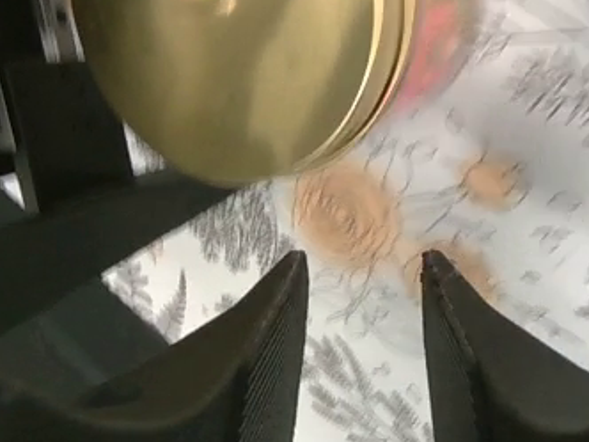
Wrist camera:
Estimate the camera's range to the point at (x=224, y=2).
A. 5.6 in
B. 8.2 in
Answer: A
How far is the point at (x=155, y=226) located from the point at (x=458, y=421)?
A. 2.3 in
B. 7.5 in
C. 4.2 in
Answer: C
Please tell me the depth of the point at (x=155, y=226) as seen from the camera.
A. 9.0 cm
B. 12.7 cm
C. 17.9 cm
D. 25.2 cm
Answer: C
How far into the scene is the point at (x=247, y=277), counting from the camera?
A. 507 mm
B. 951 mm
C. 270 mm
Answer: C
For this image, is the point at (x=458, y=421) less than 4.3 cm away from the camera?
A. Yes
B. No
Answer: B
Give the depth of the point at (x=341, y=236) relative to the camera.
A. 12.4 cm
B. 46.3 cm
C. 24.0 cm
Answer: C
